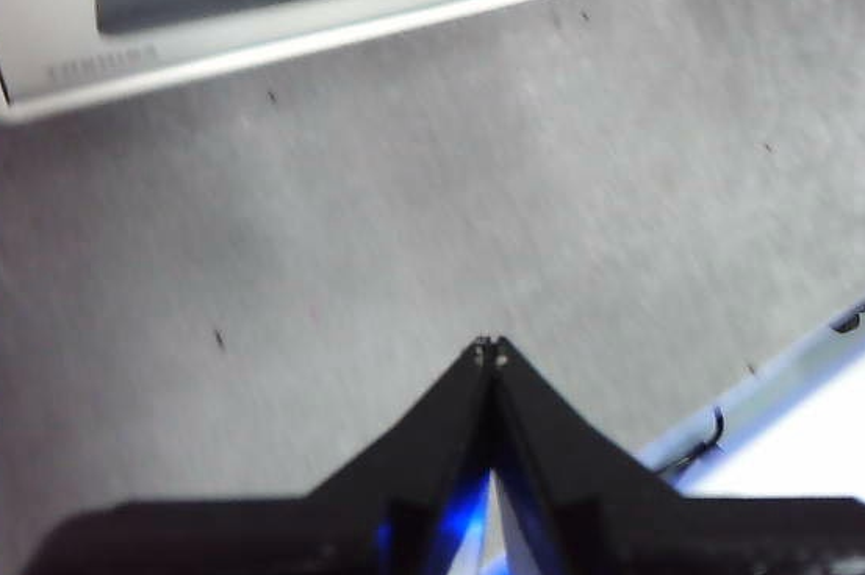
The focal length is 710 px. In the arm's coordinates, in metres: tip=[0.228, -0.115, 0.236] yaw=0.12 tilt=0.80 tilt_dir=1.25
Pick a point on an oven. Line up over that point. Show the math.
Oven: pixel (72, 14)
Spot straight below the gripper: (286, 443)
Error right in the image ≈ -0.098 m
Error up in the image ≈ 0.131 m
Image right, in the arm's axes = (cos(yaw), sin(yaw)) = (cos(0.12), sin(0.12)) = (0.993, 0.120)
Image up, in the arm's axes = (-sin(yaw), cos(yaw)) = (-0.120, 0.993)
Move = error right × image right + error up × image up = -0.098 × (0.993, 0.120) + 0.131 × (-0.120, 0.993) = (-0.113, 0.118) m
New position = tip + move = (0.228, -0.115) + (-0.113, 0.118) = (0.115, 0.003) m
Length of the move = √((-0.113)² + 0.118²) = 0.163 m
Lined up before the move (within 0.02 m)? 0.163 ≥ 0.02, so no
